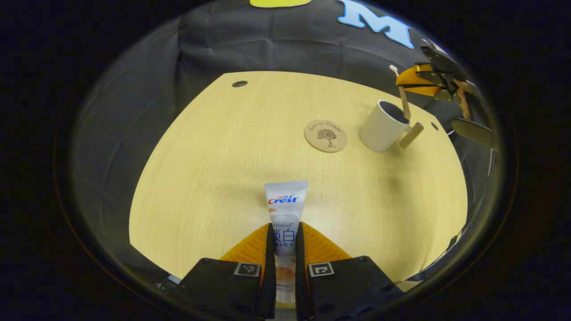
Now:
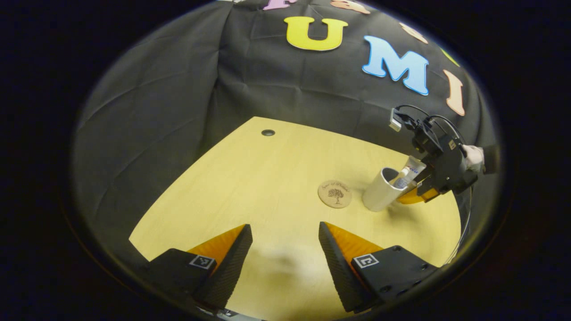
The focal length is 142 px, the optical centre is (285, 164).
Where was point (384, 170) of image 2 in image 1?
[382, 103]
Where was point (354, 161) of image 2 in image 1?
[343, 100]
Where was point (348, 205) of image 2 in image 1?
[343, 148]
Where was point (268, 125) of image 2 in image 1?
[239, 78]
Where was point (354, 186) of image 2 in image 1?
[347, 125]
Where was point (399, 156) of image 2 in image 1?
[392, 98]
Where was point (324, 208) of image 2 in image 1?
[315, 154]
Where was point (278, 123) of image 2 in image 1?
[250, 73]
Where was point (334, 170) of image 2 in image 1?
[321, 109]
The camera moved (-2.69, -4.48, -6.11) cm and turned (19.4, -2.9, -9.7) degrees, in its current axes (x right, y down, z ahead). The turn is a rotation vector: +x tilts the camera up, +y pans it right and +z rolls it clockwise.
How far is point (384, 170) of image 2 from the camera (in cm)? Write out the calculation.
Same point in image 1: (382, 103)
Lens distortion: too large to triangulate
Depth by eye ≈ 30.2 cm
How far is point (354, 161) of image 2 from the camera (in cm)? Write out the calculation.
Same point in image 1: (343, 100)
Lens distortion: too large to triangulate
Depth by eye ≈ 48.6 cm
